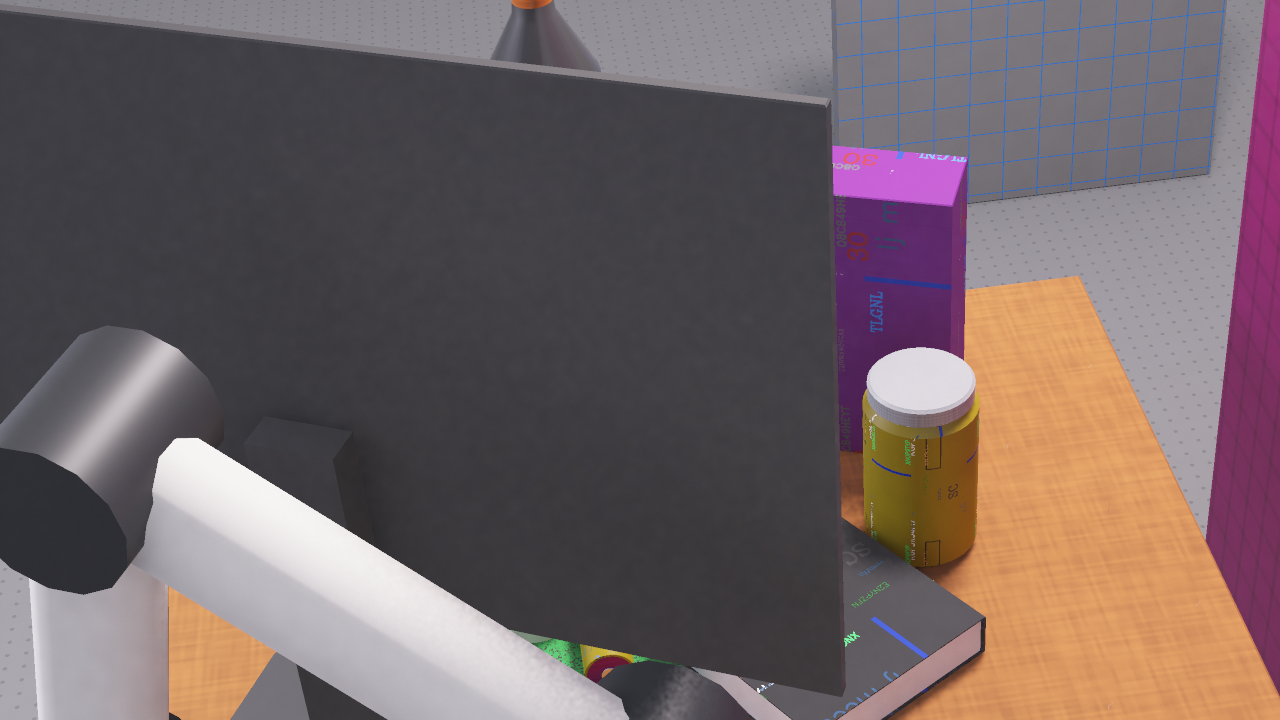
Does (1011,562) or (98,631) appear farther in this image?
(1011,562)

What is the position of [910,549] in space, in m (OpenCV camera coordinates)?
(0.183, 0.128, 1.466)

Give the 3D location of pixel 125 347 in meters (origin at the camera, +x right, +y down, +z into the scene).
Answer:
(-0.234, -0.006, 0.986)

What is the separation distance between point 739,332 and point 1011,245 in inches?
74.98

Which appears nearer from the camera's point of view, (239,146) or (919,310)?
(239,146)

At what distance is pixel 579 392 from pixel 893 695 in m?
0.369

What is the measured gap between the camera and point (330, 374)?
1174mm

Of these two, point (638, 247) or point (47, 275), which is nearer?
point (638, 247)

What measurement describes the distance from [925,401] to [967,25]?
1506 mm

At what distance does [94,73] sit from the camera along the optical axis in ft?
3.612

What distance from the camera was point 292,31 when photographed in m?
3.542

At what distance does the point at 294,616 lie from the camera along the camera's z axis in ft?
3.175

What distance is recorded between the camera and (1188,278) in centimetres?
281.3

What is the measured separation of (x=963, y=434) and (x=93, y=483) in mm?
657

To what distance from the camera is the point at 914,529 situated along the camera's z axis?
1.454 metres

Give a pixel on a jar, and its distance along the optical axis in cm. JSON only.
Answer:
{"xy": [921, 455], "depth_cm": 141.4}

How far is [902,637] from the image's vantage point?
138.3 centimetres

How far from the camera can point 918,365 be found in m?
1.435
